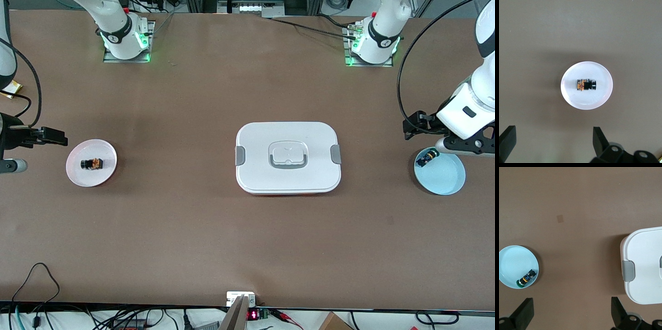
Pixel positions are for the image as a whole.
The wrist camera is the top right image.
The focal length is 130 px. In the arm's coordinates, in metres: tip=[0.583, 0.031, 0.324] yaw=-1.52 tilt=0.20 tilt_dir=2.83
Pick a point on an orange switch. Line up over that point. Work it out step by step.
Orange switch: at (585, 85)
Going straight down, the gripper lands at: (566, 72)
Error right in the image ≈ 0.067 m
Error up in the image ≈ -0.041 m
Image right, in the arm's axes = (cos(yaw), sin(yaw)) = (cos(-1.52), sin(-1.52)) = (0.051, -0.999)
Image up, in the arm's axes = (-sin(yaw), cos(yaw)) = (0.999, 0.051)
Move = error right * image right + error up * image up = 0.067 * (0.051, -0.999) + (-0.041) * (0.999, 0.051) = (-0.038, -0.069) m
Target = tip + move = (0.583, 0.031) + (-0.038, -0.069) = (0.545, -0.038) m
Length of the move = sqrt((-0.038)^2 + (-0.069)^2) = 0.079 m
Lined up already (within 0.02 m)? 0.079 >= 0.02, so no
